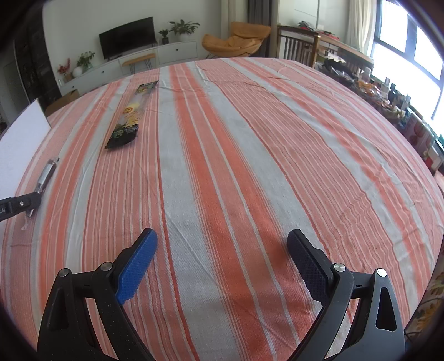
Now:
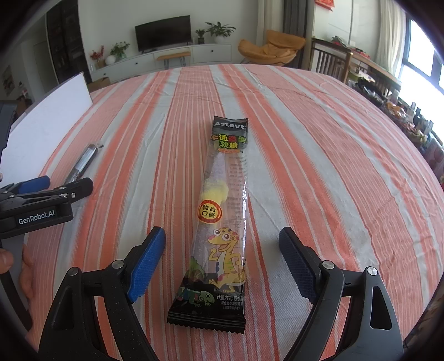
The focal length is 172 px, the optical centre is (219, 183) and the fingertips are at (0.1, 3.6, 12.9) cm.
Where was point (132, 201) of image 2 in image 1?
[71, 233]
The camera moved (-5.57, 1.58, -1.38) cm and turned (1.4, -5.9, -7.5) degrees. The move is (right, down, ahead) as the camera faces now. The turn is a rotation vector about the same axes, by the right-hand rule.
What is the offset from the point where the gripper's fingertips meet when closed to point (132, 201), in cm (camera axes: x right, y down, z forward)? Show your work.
Same point in image 1: (71, 233)
Lens distortion: too large to triangulate
Depth ≈ 13.9 cm
Right of the camera ≈ -7.8 cm
Down from the camera ≈ 1.6 cm
Offset = (right, down, depth) − fingertips = (-7.8, 1.6, 13.9) − (0.1, 3.6, 12.9) = (-7.9, -2.0, 1.0) cm
Is that point where the fingertips would close? no
